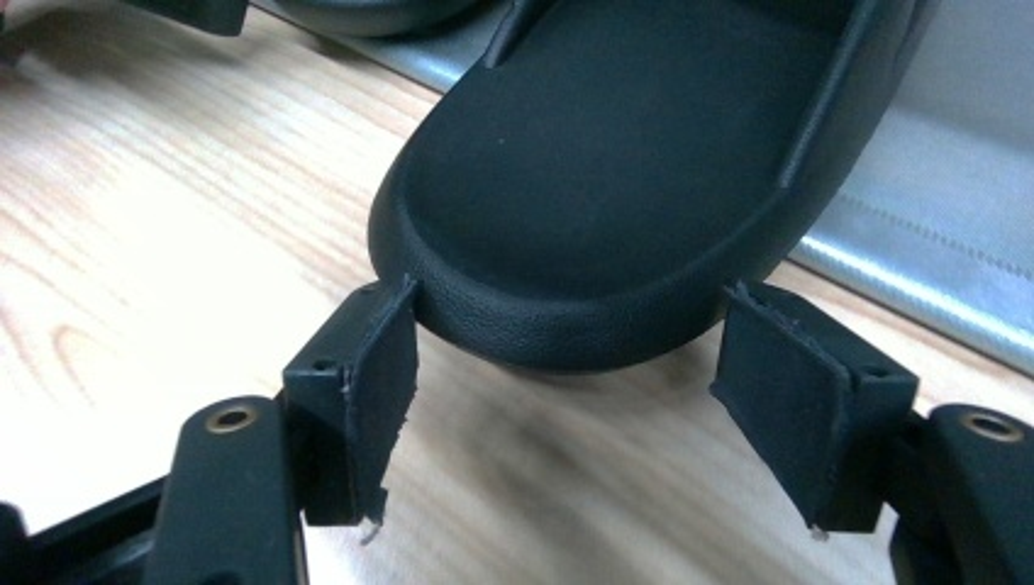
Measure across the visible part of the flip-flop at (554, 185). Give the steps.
Real size ≈ 9.6 cm
Opposite edges: (384, 185), (837, 185)
Size in the image = 837 − 384 = 453 px
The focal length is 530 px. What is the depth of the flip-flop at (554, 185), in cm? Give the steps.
Distance from the camera = focal length × real size / size in the image = 530 × 9.6 / 453 = 11.2 cm
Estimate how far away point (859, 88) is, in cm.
10.3
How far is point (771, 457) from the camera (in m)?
0.079
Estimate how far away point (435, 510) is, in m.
0.116
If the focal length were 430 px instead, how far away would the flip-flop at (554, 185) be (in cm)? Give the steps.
Distance from the camera = focal length × real size / size in the image = 430 × 9.6 / 453 = 9.1 cm
